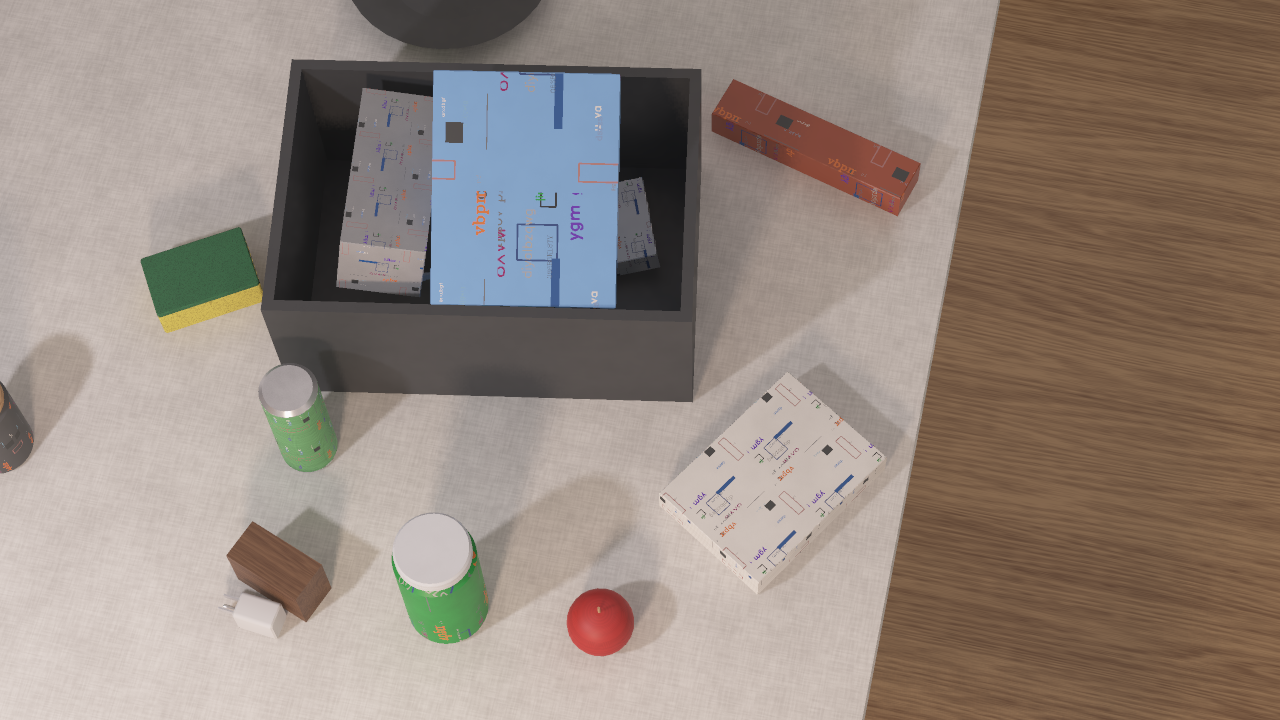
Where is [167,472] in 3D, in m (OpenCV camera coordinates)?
(-0.440, 0.105, 2.219)

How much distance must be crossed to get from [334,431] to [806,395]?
1.439 ft

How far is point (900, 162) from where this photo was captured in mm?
2301

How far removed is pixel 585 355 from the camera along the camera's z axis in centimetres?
215.4

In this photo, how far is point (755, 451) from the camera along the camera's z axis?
7.149 ft

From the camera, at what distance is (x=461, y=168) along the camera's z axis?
2085 millimetres

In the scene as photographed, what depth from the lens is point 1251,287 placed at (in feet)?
9.676

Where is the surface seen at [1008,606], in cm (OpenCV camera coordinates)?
(43.0, 28.7, 277.9)

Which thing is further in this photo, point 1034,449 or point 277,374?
point 1034,449

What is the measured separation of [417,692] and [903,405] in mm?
523

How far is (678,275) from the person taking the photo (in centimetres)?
229.1

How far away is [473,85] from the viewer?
6.817 ft

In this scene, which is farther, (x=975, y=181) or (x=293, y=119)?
(x=975, y=181)

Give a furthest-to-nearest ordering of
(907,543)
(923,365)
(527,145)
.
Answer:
(907,543), (923,365), (527,145)

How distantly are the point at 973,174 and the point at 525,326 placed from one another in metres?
1.081

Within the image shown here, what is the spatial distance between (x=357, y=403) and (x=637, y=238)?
307 millimetres

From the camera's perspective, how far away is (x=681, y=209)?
232.2 centimetres
